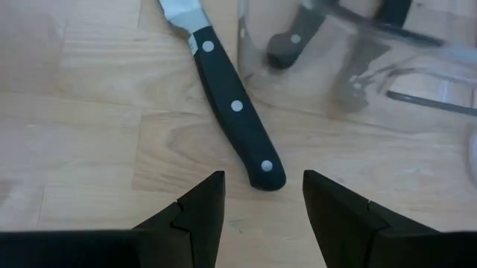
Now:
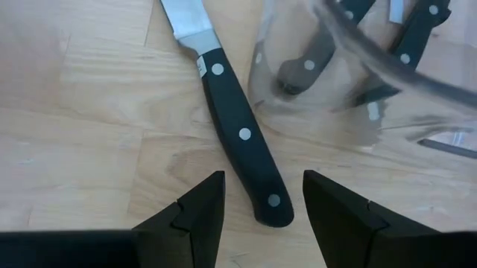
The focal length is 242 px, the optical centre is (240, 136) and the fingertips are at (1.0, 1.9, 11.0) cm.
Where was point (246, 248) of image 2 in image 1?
[243, 213]
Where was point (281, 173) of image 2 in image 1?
[273, 143]
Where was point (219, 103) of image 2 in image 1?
[211, 79]
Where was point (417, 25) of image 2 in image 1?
out of view
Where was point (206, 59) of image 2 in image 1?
[197, 37]
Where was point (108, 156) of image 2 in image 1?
[110, 134]
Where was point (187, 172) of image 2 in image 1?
[185, 145]
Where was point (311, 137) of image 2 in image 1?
[301, 107]
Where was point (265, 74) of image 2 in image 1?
[252, 48]
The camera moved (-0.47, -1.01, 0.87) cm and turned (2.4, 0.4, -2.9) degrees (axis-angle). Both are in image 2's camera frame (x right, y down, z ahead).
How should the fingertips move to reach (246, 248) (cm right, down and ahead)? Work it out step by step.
Match in image 1: (243, 213)
Lens distortion: small
Without the rotation = (243, 213) rotated by (-2.4, -0.4, 2.9) degrees = (237, 224)
Parallax in y = 224 − 248 = -24 px
Pixels from centre = 224 − 136 = 88 px
Depth = (focal length × move down − pixels from centre × move ahead) ÷ parallax = (242 × (-1.01) − 88 × 0.87) ÷ (-24) = (-244.42 − 76.56) ÷ (-24) = -320.98 ÷ (-24) = 13.4 cm
Right of the camera = (x − centre x) × depth ÷ focal length = (246 − 240) × 13.4 ÷ 242 = 0.3 cm
Down from the camera = (y − centre y) × depth ÷ focal length = (248 − 136) × 13.4 ÷ 242 = 6.2 cm
Offset = (right, down, depth) − fingertips = (0.3, 6.2, 13.4) − (1.0, 1.9, 11.0) = (-0.7, 4.3, 2.4) cm
Would the fingertips close on that exact spot? no
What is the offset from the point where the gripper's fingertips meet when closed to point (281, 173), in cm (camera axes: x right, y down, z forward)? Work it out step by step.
Match in image 1: (273, 143)
Lens distortion: small
Without the rotation = (273, 143) rotated by (-2.4, -0.4, 2.9) degrees = (271, 155)
Parallax in y = 155 − 173 = -18 px
Pixels from centre = 155 − 136 = 19 px
Depth = (focal length × move down − pixels from centre × move ahead) ÷ parallax = (242 × (-1.01) − 19 × 0.87) ÷ (-18) = (-244.42 − 16.53) ÷ (-18) = -260.95 ÷ (-18) = 14.5 cm
Right of the camera = (x − centre x) × depth ÷ focal length = (281 − 240) × 14.5 ÷ 242 = 2.5 cm
Down from the camera = (y − centre y) × depth ÷ focal length = (173 − 136) × 14.5 ÷ 242 = 2.2 cm
Offset = (right, down, depth) − fingertips = (2.5, 2.2, 14.5) − (1.0, 1.9, 11.0) = (1.5, 0.3, 3.5) cm
Would the fingertips close on that exact spot? no
